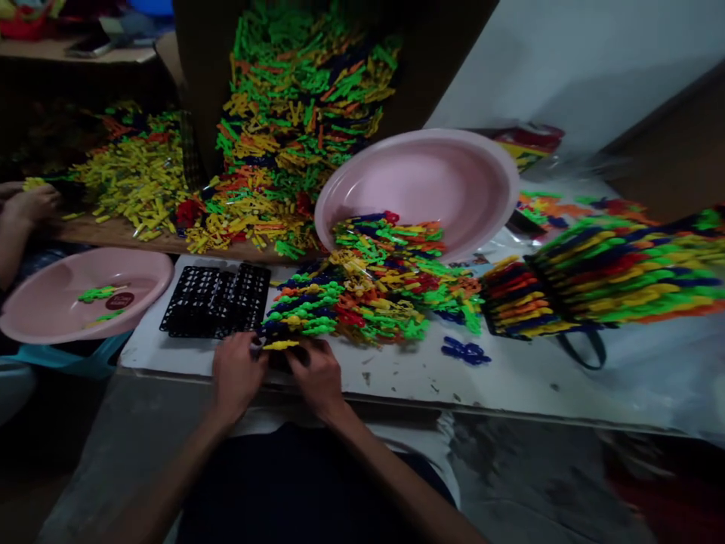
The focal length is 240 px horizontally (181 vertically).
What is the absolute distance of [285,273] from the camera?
1.685 feet

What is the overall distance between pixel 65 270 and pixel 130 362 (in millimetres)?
388

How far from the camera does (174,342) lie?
13.62 inches

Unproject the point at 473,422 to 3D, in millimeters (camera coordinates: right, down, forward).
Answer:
(354, 688, 1006)

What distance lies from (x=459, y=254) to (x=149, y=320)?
2.142 feet

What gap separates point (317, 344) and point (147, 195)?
2.017ft

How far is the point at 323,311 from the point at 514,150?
1.065 m

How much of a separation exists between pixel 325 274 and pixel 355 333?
0.531ft

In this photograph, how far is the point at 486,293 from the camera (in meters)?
0.638

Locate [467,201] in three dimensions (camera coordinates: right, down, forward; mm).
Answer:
(203, -198, 602)

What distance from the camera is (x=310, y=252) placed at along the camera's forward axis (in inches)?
21.88

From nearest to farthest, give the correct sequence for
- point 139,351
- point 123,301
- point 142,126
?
point 139,351
point 123,301
point 142,126

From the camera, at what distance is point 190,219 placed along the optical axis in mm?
488

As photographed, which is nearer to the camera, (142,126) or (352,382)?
(352,382)

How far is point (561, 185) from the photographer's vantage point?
3.612 feet

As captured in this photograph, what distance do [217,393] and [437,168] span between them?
66.1cm

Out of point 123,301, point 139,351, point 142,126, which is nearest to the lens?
point 139,351

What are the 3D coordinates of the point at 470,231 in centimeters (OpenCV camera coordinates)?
(20.6, -11.1, 59.8)

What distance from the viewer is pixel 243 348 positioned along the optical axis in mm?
317

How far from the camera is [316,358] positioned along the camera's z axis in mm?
352

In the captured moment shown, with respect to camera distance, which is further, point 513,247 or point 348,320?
point 513,247

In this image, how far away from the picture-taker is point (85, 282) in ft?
1.426

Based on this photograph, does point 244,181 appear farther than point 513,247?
No
